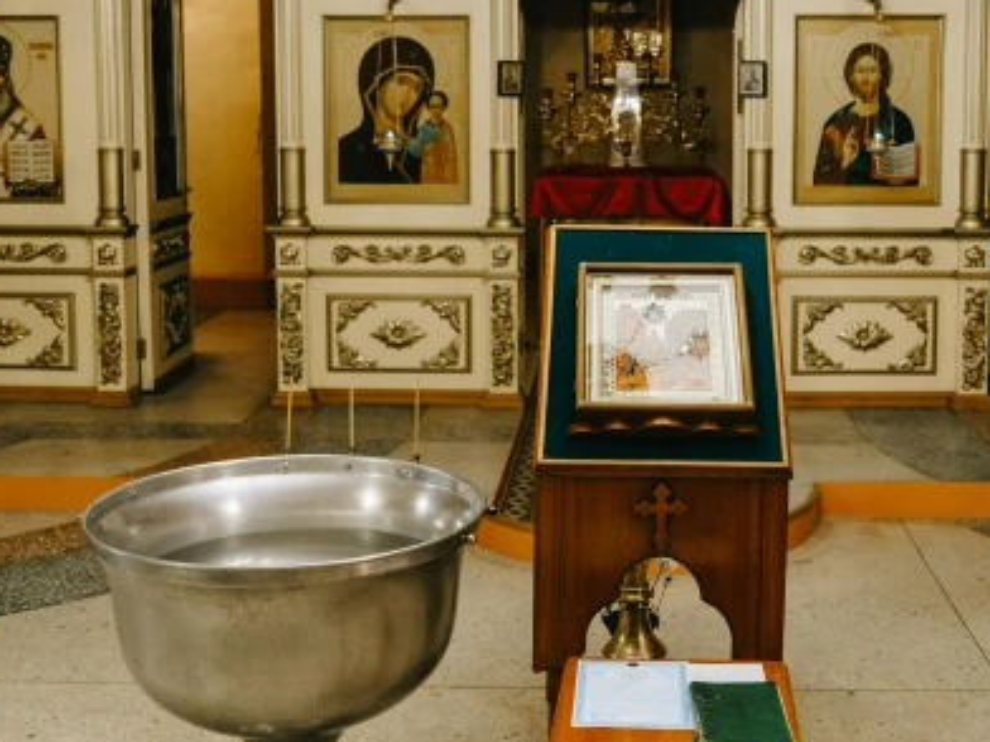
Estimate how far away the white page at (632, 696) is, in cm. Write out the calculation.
Edges: (573, 696), (690, 699)
Physical size ≈ 21.3 cm
Apparent size = √((690 − 573)² + (699 − 696)²) = 117 px
Focal length ≈ 1350 px
Distance = focal length × physical size / apparent size = 1350 × 21.3 / 117 = 245.8 cm
